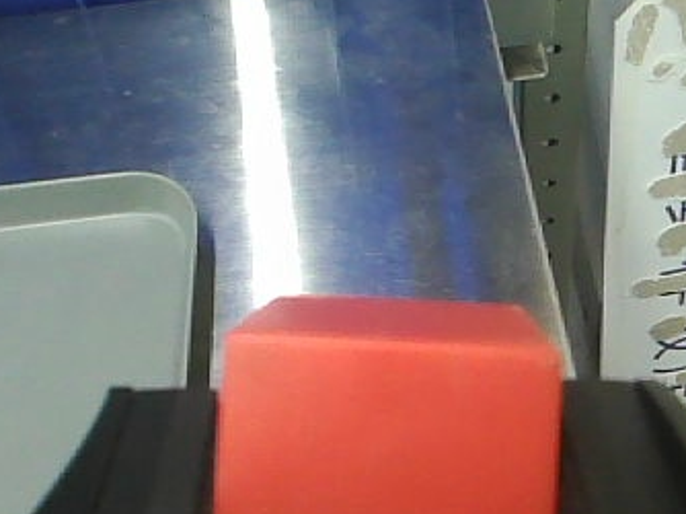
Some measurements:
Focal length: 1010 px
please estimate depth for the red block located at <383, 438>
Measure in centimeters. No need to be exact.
10 centimetres
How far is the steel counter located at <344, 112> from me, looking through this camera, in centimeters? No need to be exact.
46 centimetres
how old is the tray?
can't tell from a photo
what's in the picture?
A red block sits in front of the camera between dark gripper fingers, over a shiny metal surface with a grey tray on the left and a white panel with dark writing on the right.
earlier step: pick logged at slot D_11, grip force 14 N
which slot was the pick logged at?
D_11
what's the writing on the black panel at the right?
the panel is white, not black; its writing isn't clearly readable
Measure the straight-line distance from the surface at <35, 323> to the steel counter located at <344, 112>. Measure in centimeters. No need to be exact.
16 centimetres
